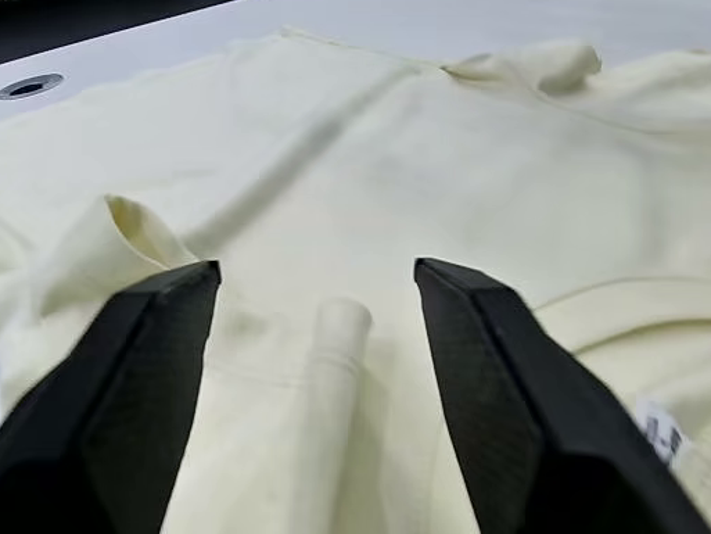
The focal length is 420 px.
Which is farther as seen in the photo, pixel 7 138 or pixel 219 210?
pixel 7 138

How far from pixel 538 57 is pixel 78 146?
33.1cm

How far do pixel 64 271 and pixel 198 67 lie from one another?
1.007 ft

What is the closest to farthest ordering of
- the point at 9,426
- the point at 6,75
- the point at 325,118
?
the point at 9,426 → the point at 325,118 → the point at 6,75

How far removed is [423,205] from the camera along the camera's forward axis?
0.673 feet

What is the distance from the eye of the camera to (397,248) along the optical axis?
18.0cm

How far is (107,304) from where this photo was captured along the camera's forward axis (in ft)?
0.225

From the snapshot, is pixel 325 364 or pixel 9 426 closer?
pixel 9 426

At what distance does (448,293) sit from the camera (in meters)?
0.077

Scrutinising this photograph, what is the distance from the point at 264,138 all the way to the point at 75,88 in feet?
0.827

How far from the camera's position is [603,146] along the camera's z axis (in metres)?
0.227

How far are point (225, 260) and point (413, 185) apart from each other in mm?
104

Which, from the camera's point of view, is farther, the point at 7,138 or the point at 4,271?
the point at 7,138

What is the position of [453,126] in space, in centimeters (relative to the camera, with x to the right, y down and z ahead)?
(6.2, -8.8, 26.5)

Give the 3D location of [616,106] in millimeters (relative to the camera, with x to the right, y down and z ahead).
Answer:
(160, -99, 260)

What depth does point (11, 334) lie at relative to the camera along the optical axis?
0.494 feet

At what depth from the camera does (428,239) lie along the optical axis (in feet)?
0.602

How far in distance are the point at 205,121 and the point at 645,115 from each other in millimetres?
292

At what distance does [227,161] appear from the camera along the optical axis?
261mm

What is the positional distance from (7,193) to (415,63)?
30.7 cm

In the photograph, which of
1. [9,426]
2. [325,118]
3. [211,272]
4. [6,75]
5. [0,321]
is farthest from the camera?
[6,75]

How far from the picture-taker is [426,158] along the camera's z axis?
0.241 metres

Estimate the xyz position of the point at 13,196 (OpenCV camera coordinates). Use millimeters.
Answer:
(-206, -42, 249)
